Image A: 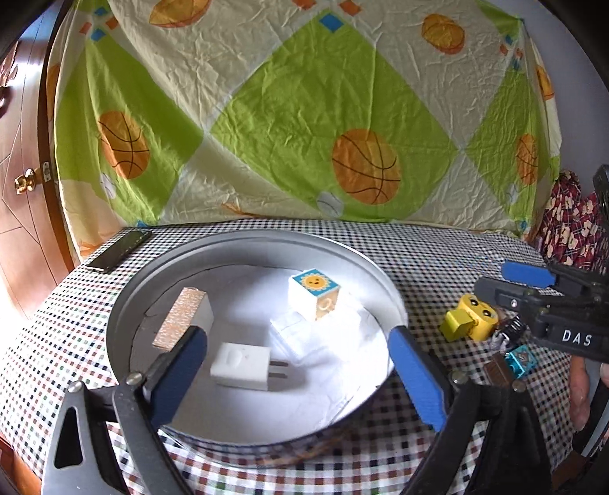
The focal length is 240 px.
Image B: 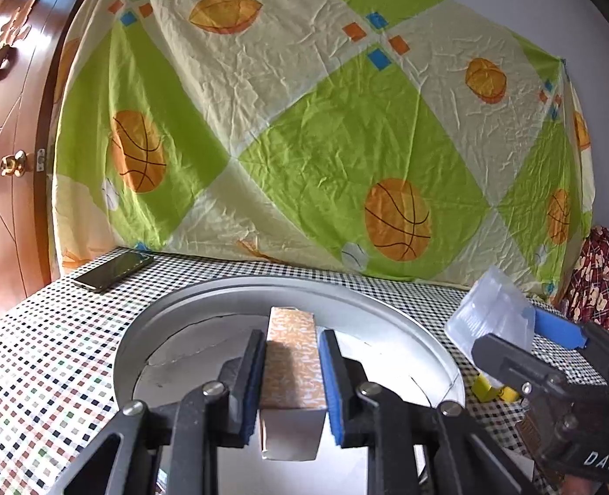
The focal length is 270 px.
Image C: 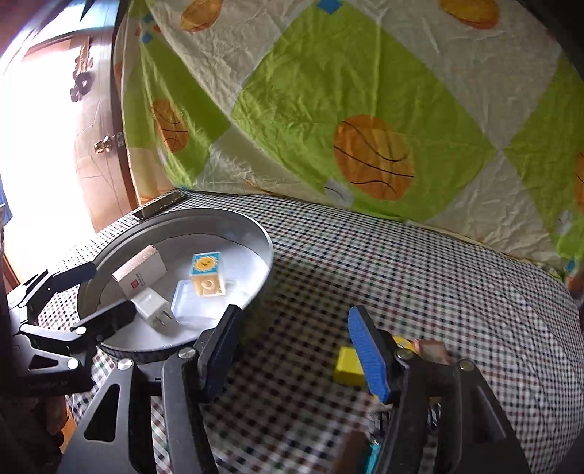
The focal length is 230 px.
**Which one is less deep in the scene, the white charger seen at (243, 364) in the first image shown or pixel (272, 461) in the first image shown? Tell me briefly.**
Closer: pixel (272, 461) in the first image shown

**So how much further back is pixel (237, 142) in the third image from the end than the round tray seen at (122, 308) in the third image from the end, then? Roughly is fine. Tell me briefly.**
24 centimetres farther.

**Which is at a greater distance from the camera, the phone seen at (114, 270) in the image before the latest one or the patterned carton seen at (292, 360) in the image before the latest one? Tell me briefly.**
Farther: the phone

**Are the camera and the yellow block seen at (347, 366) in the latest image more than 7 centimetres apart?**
yes

